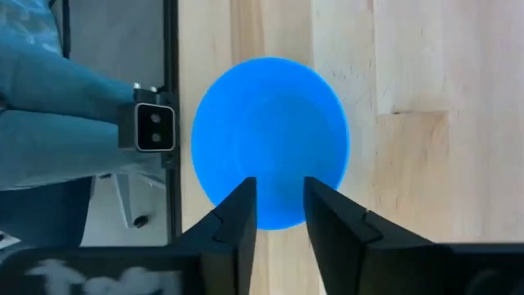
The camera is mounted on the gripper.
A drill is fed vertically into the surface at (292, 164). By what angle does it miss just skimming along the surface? 84 degrees
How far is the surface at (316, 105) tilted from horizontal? 55 degrees
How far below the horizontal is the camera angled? 65 degrees
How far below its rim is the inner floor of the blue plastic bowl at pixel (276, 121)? 43 millimeters
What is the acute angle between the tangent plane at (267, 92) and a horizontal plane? 59 degrees
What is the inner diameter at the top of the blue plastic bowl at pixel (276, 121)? 109 millimeters
